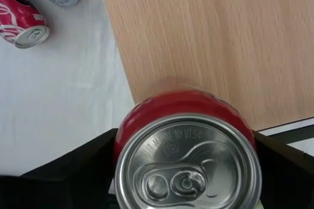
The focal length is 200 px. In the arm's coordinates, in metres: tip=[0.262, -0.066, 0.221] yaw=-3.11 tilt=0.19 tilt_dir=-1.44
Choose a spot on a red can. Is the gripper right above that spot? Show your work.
Red can: at (187, 151)
Where the gripper would land: (177, 136)
Offset right in the picture ≈ 0.001 m
Offset up in the picture ≈ 0.006 m (measured parallel to the ground, though from here the point appears below the landing spot)
Picture right, in the arm's axes = (cos(yaw), sin(yaw)) = (cos(-3.11), sin(-3.11)) = (-1.000, -0.032)
Picture up, in the arm's axes = (-sin(yaw), cos(yaw)) = (0.032, -1.000)
Move = offset right × picture right + offset up × picture up = 0.001 × (-1.000, -0.032) + 0.006 × (0.032, -1.000) = (-0.001, -0.006) m
Target = tip + move = (0.262, -0.066) + (-0.001, -0.006) = (0.261, -0.072) m
Length of the move = √((-0.001)² + (-0.006)²) = 0.006 m
Lined up (within 0.02 m)? 0.006 < 0.02, so yes
